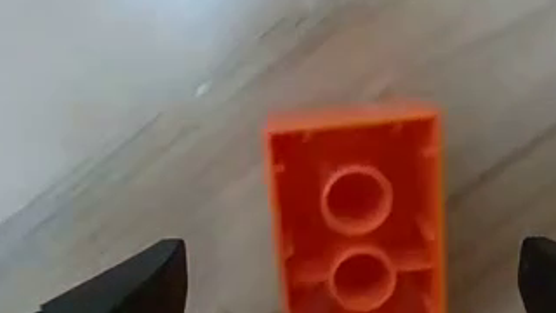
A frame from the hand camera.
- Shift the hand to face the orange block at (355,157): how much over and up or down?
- Right by 0.000 m / up by 0.021 m.
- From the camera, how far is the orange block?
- ~0.106 m.
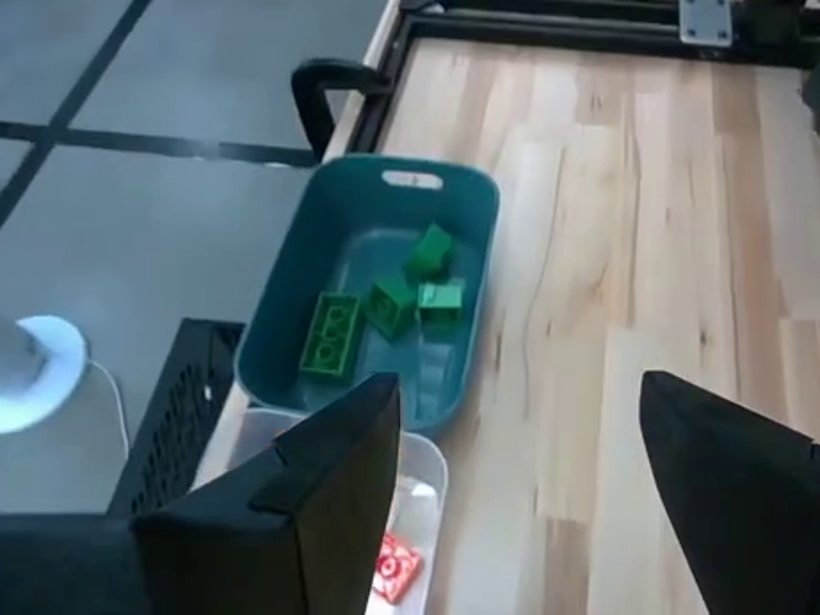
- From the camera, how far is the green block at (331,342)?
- ~0.425 m.
